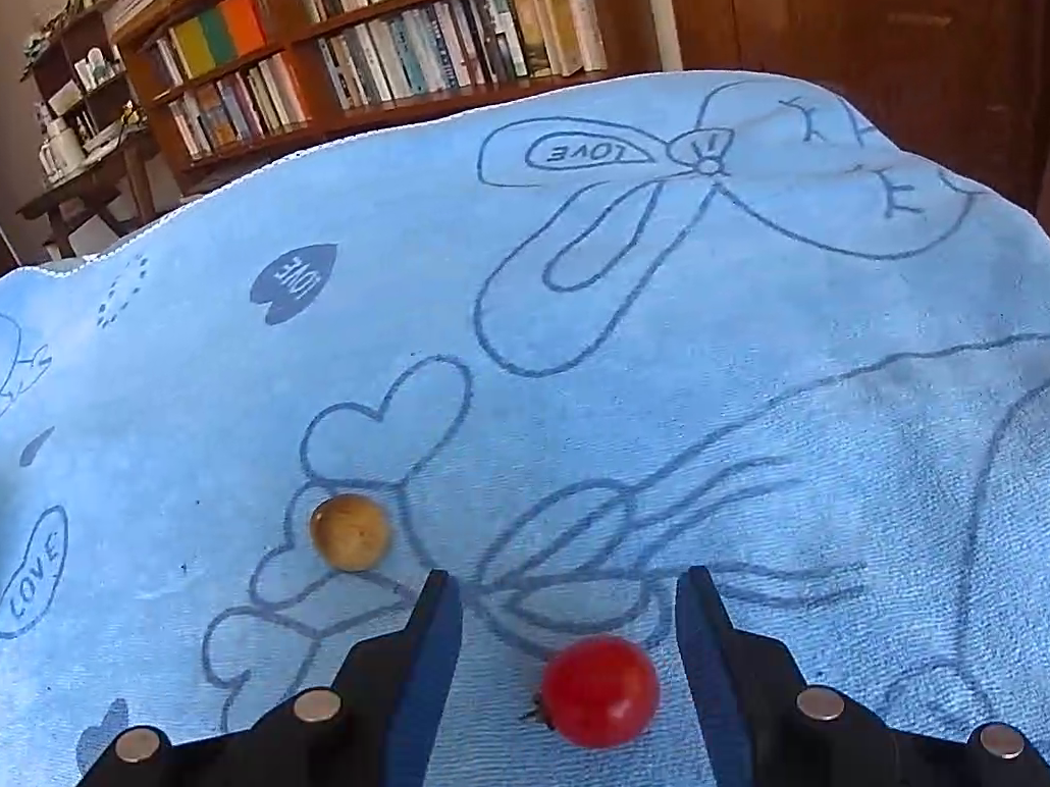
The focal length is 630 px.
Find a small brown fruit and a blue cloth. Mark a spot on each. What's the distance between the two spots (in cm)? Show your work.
Small brown fruit: at (349, 531), depth ≈ 19.1 cm
Blue cloth: at (776, 366), depth ≈ 22.0 cm
Gap in the image plane ≈ 15.6 cm
Depth gap = 22.0 − 19.1 = 2.9 cm
Total distance = √(gap in the image plane² + depth gap²) = √(15.6² + 2.9²) = 15.9 cm
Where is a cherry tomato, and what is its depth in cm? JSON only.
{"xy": [602, 691], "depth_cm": 13.8}
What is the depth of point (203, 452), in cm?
26.1
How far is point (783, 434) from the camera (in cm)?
20.0
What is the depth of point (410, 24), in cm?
116.8
